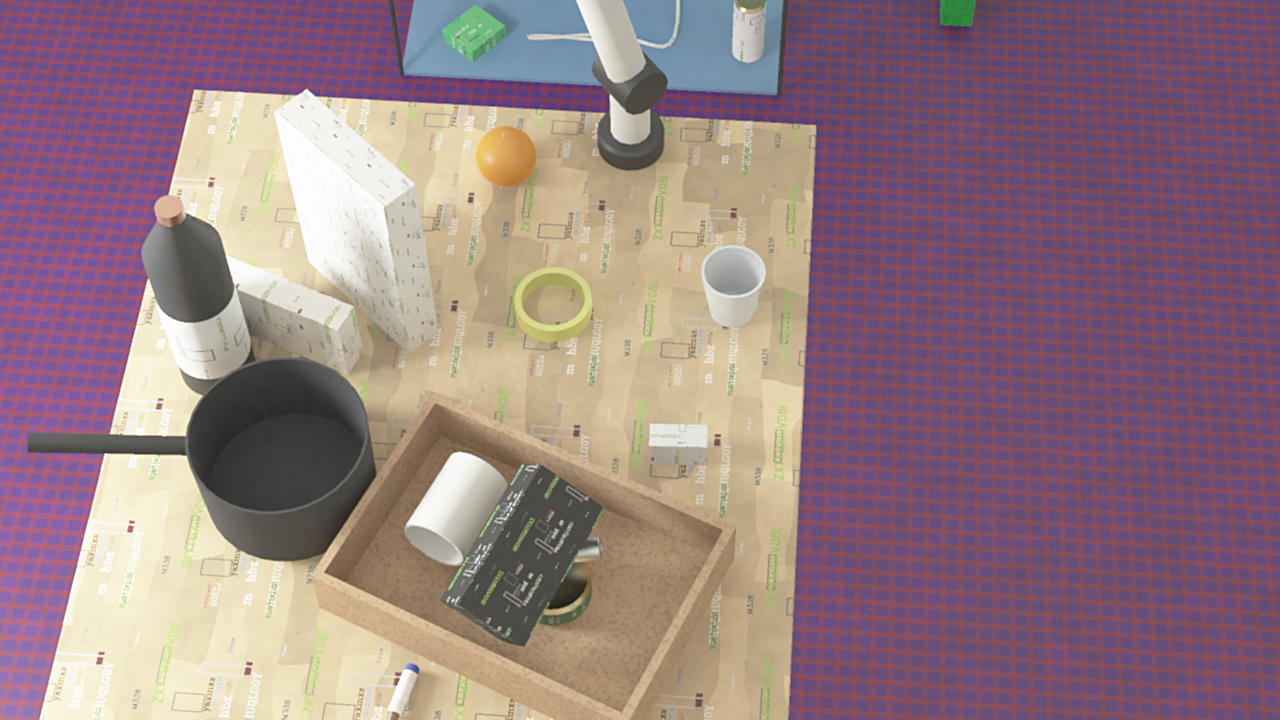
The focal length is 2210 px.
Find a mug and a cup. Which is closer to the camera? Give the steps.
Mug: pixel (455, 509), depth ~ 238.6 cm
Cup: pixel (732, 284), depth ~ 263.4 cm
Compare the depths: 238.6 < 263.4
Answer: mug
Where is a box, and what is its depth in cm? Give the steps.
Position in the image: (522, 554)
Edges: (480, 626), (566, 482)
Span in the image = sqrt((566 - 480)**2 + (626 - 482)**2) = 168 px
Real span ~ 17.6 cm
Depth = focal length * real span / span in the image = 2210 * 17.6 / 168 = 231.5 cm
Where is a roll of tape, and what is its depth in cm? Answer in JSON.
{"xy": [549, 279], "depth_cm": 264.6}
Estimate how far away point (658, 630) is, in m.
2.401
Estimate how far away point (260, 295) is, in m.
2.534
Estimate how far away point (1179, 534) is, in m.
3.297
